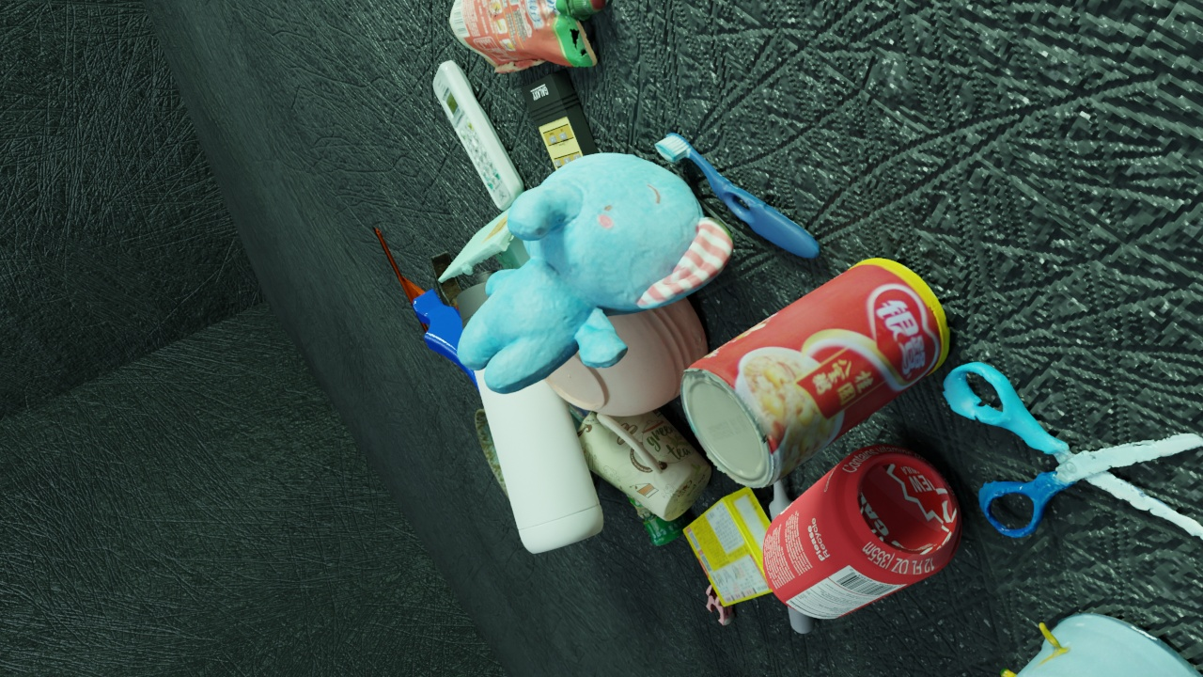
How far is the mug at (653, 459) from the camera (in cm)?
71.0
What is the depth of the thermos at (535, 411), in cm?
72.2
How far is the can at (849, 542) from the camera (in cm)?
51.3
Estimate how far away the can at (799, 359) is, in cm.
42.0
